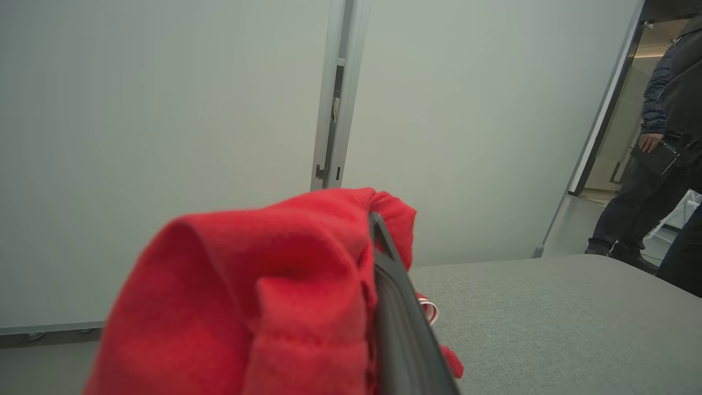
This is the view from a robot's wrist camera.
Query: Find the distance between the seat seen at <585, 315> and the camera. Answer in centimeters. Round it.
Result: 46 cm
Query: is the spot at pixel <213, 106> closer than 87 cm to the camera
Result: yes
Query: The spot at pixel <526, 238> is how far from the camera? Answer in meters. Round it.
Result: 1.06 m
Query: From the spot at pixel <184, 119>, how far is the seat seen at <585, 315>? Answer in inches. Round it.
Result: 34 in
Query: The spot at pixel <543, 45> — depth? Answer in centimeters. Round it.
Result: 77 cm
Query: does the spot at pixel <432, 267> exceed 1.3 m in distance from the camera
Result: no
